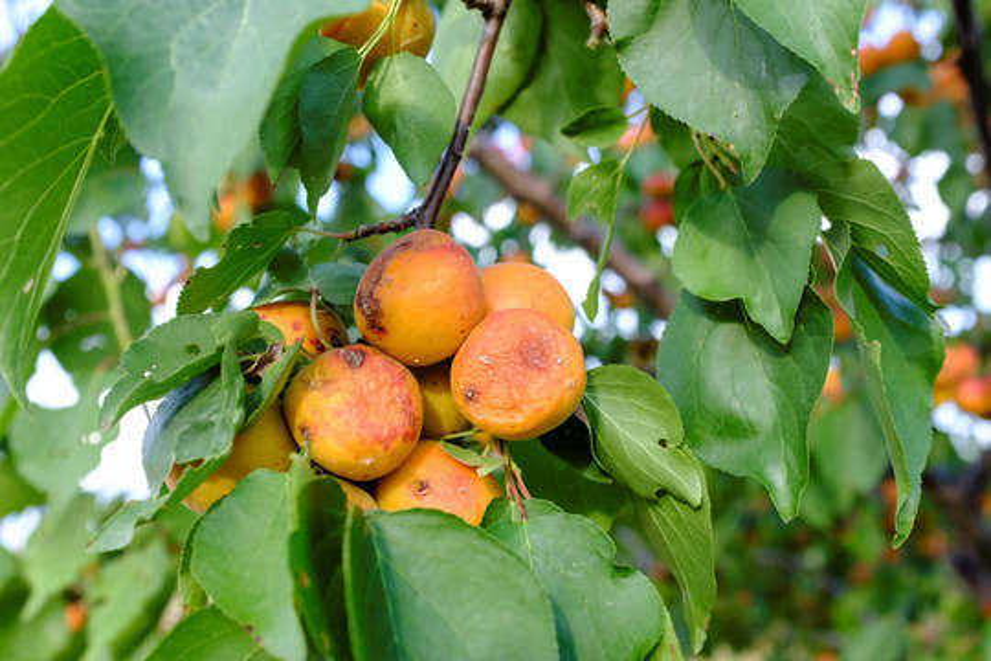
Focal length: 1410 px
The range from the camera to the cluster of apricot at (417, 377) is 43.2 centimetres.
The distance between the lens and the yellow apricot at (355, 412) is 38.9 centimetres.
Of the spot at (487, 369) and the green leaf at (894, 375), the lower depth value goes to the spot at (487, 369).
Along the camera's viewing axis, the spot at (571, 44) is 56.5 centimetres out.
The spot at (336, 56) appears at a camera distance of 44.2 centimetres.
Measured from the camera, the spot at (329, 392) is 39.3 centimetres away.
The estimated distance from the spot at (336, 56) to the yellow apricot at (355, 412) is 12.1 centimetres.
